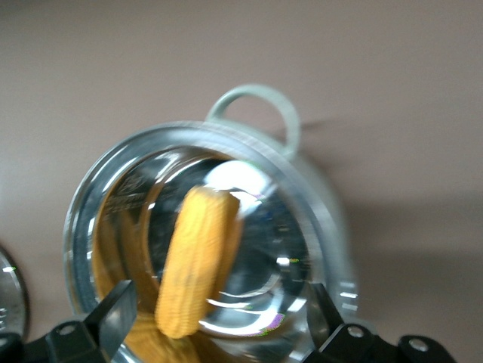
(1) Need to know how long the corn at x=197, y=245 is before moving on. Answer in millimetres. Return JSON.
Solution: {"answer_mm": 123}
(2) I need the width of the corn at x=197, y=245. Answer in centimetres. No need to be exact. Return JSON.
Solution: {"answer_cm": 4}
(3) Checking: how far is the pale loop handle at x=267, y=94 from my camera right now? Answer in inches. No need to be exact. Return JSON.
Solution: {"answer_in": 13}
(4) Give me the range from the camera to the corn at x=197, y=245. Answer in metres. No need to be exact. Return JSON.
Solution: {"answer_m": 0.22}
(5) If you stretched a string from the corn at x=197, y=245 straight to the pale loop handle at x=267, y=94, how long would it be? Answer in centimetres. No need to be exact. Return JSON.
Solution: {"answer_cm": 19}
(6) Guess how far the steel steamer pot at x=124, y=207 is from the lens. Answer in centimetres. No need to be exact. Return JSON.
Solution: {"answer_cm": 27}
